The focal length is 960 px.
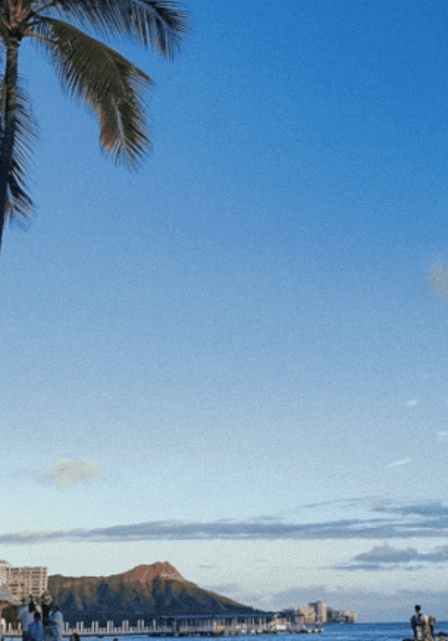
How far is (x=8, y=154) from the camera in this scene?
580 inches

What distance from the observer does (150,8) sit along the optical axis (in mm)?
15406

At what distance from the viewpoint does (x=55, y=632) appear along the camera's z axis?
21.5 metres

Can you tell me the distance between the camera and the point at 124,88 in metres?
15.2

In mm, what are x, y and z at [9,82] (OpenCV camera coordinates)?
(-3269, -3646, 14829)

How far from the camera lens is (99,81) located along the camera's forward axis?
15.0 metres

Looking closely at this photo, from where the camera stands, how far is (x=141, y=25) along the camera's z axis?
15.5 meters

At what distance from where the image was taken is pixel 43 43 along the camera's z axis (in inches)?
610

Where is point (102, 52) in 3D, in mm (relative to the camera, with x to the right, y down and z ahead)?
(-1865, -4136, 14831)

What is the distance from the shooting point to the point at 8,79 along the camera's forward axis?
14.8m

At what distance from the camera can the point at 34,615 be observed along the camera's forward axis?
22684 mm
